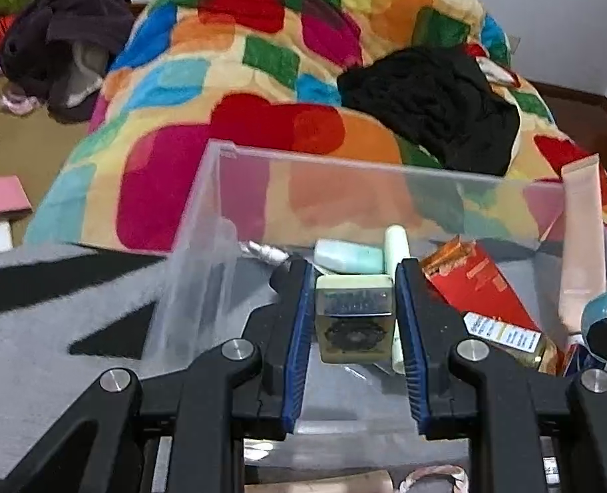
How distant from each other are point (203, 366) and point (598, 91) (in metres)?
2.73

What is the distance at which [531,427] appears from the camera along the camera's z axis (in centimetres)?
5.6

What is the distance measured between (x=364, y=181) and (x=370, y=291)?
0.446ft

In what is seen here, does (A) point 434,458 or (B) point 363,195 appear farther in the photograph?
(B) point 363,195

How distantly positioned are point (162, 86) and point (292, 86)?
8.20 inches

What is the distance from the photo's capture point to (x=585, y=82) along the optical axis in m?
1.84

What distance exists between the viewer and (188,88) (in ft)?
1.70

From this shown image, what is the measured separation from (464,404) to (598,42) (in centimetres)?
247.2

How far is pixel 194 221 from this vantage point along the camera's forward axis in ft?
0.60

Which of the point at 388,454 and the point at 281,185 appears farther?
the point at 281,185

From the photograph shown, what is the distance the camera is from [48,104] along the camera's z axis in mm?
722

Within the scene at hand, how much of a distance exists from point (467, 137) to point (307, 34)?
33.4cm

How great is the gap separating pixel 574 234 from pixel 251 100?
0.41m

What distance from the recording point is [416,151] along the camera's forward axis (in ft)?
1.66

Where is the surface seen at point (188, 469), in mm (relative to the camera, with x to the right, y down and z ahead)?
(-18, 35, 54)

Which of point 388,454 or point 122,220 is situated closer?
point 388,454

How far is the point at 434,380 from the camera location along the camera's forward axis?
7.4 cm

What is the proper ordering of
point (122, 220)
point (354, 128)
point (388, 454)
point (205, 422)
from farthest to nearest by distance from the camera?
point (354, 128), point (122, 220), point (388, 454), point (205, 422)

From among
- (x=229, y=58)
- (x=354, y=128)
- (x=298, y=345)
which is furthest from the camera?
(x=229, y=58)

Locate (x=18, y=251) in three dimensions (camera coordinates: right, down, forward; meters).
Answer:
(-0.199, 0.014, 0.235)

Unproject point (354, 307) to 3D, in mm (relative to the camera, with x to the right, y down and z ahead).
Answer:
(15, 18, 119)

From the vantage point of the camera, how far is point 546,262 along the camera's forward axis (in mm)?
285

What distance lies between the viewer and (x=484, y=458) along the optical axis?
5.3 cm
